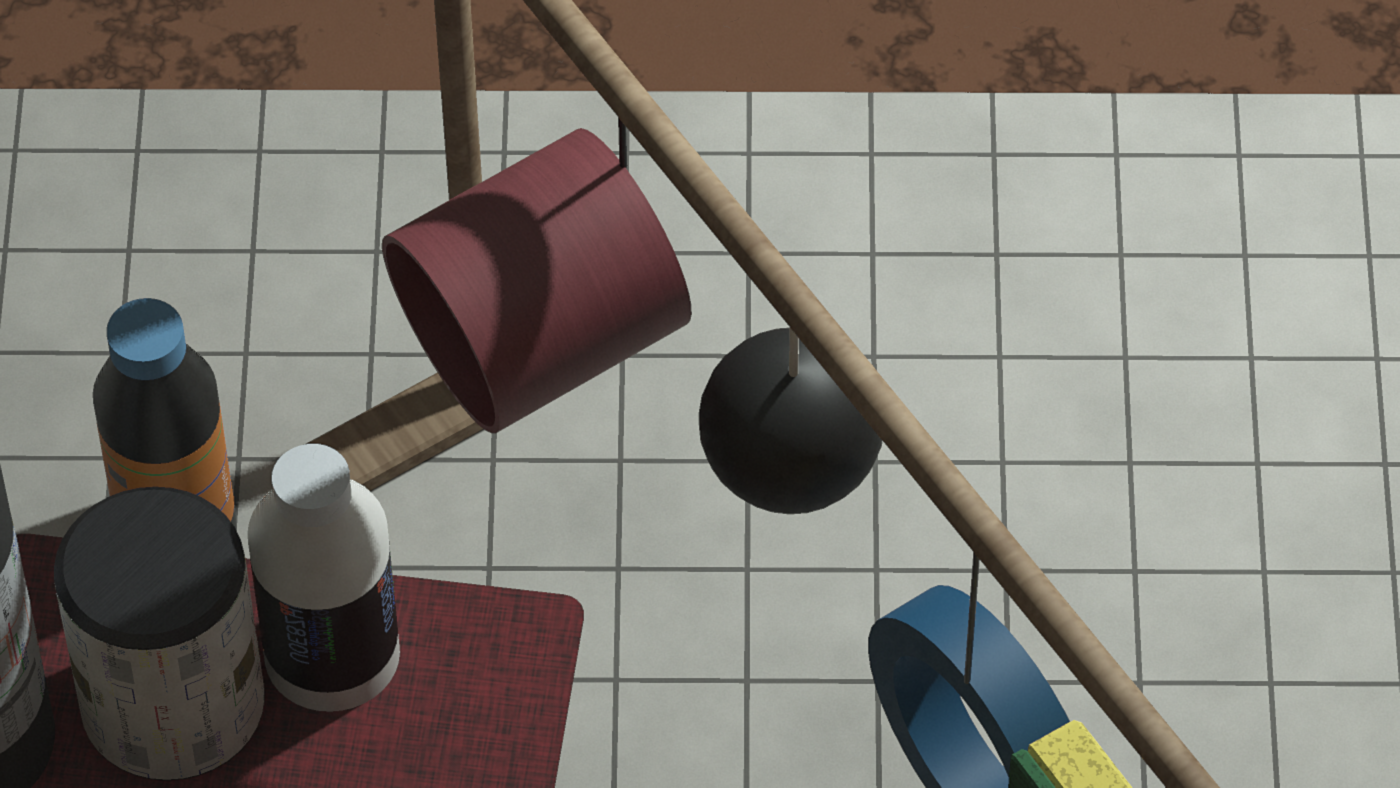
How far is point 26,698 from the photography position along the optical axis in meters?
2.064

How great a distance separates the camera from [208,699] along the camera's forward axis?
2065 millimetres

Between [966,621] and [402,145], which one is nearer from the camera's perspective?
[966,621]

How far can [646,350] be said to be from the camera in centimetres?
222.7

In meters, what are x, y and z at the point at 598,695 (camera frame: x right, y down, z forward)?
(-0.041, 0.122, 2.133)

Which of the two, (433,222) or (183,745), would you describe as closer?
(433,222)

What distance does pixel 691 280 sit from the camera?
7.372 feet

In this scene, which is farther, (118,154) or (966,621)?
(118,154)

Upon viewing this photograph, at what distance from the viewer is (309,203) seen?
7.448 feet

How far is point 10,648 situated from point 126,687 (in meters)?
0.050

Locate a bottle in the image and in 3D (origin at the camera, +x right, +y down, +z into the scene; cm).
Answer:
[160,408], at (-21.2, 0.6, 207.2)

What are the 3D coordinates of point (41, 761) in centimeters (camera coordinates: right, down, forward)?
(-26.3, 14.7, 210.7)

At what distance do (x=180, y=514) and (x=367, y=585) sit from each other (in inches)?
3.08

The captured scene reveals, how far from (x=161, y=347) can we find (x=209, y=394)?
42mm

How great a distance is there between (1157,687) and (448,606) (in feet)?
0.953

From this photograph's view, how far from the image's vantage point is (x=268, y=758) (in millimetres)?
2116

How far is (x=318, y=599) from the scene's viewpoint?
6.747 ft

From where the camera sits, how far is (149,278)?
2.249m
